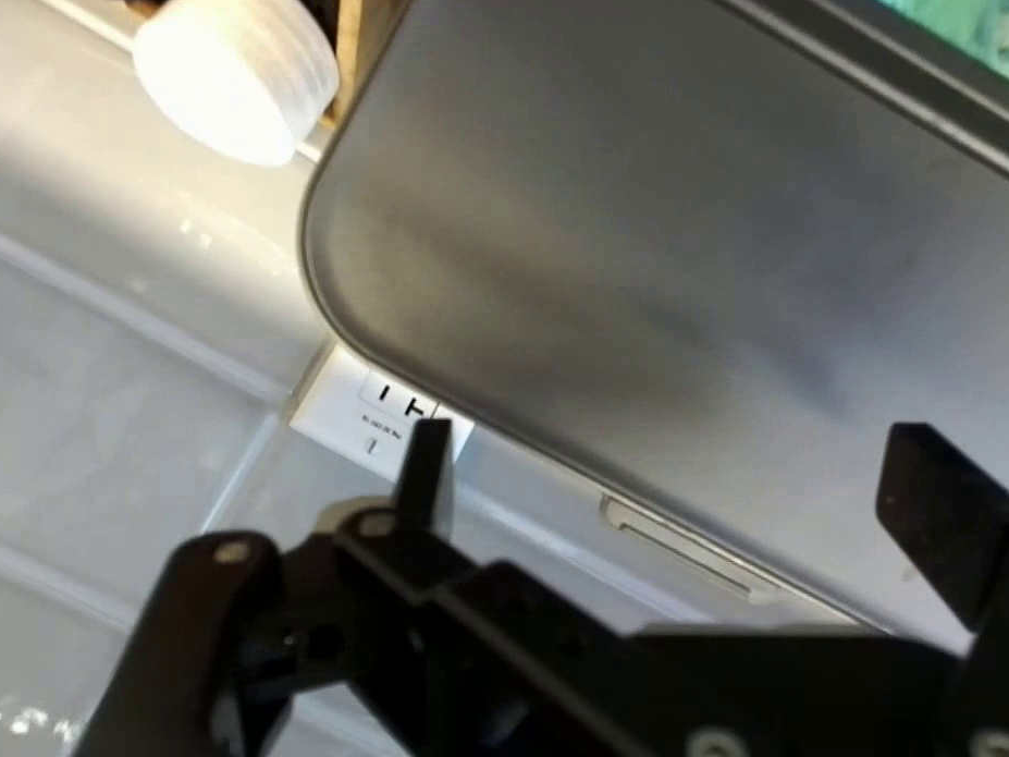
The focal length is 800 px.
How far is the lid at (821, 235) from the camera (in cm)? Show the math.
Real span: about 12.1 cm
Endpoints: (677, 516), (925, 33)
Apparent span = sqrt((925 - 677)^2 + (516 - 33)^2) = 543 px
Depth = focal length * real span / apparent span = 800 * 12.1 / 543 = 17.8 cm
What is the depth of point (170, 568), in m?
0.105
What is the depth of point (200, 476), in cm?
32.9
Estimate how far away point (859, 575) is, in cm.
18.8
